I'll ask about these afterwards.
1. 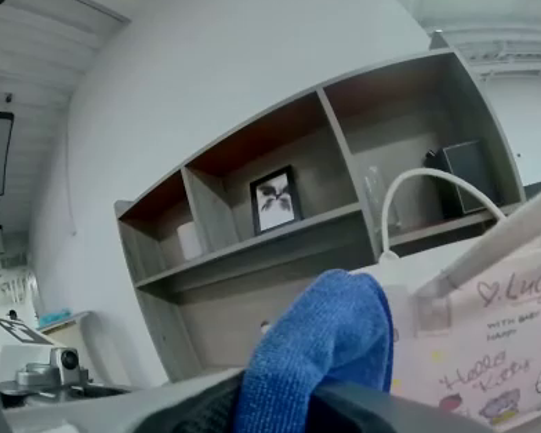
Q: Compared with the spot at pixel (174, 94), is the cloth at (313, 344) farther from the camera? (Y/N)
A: N
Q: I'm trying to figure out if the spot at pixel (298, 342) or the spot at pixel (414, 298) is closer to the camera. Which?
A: the spot at pixel (298, 342)
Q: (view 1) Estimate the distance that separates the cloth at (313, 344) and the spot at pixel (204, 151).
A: 43.3 cm
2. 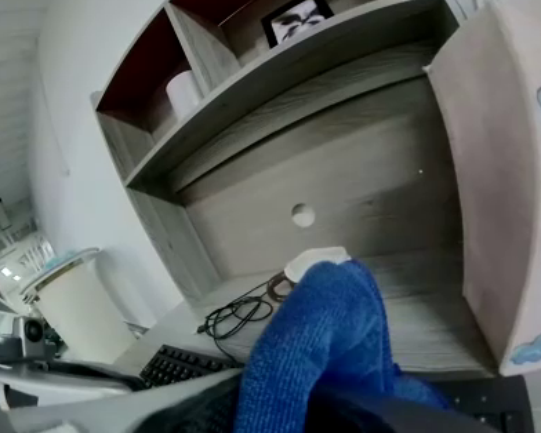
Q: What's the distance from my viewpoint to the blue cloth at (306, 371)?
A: 6.1 cm
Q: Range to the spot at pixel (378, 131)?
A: 32.1 cm
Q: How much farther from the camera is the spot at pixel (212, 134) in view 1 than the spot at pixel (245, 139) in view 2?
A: 23.2 cm
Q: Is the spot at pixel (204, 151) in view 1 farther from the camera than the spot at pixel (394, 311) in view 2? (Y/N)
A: Y
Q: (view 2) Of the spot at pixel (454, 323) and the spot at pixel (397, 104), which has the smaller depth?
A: the spot at pixel (454, 323)
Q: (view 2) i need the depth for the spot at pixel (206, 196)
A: 52.0 cm
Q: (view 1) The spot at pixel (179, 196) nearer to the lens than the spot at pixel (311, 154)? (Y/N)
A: N
